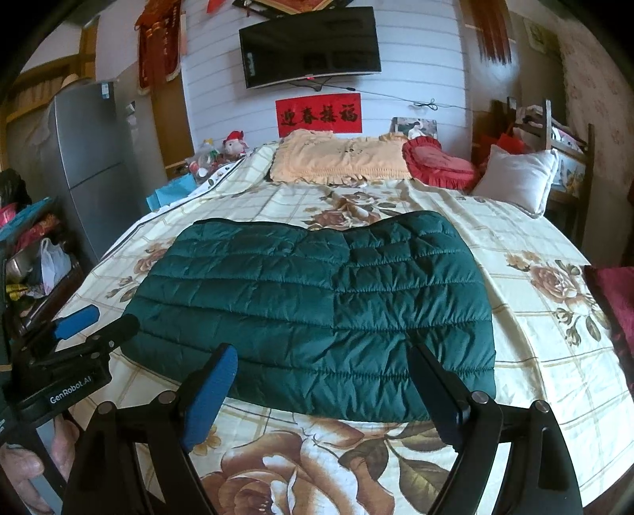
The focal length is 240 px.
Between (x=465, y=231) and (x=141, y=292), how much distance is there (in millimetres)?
639

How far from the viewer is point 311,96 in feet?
3.563

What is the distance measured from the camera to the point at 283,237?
31.6 cm

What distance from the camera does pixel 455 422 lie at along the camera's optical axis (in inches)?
2.40

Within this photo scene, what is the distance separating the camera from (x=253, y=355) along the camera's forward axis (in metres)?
0.203

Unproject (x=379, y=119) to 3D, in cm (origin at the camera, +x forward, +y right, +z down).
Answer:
(110.7, 33.1, -89.1)

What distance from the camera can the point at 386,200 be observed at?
0.663m

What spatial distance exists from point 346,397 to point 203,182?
1291 millimetres

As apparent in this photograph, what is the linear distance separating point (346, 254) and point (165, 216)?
0.731 metres

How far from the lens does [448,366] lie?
0.174 metres

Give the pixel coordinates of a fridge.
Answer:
(91, 158)

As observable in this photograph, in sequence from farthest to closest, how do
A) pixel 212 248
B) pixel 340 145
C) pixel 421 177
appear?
pixel 340 145, pixel 421 177, pixel 212 248

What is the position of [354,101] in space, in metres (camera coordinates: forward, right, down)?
(1.067, 0.192, -0.986)

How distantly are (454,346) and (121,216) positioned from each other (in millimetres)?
1994

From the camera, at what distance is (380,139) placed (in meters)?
1.157

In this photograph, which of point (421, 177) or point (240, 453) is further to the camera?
point (421, 177)

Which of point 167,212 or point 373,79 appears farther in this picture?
point 373,79

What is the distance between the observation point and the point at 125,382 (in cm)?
24.4
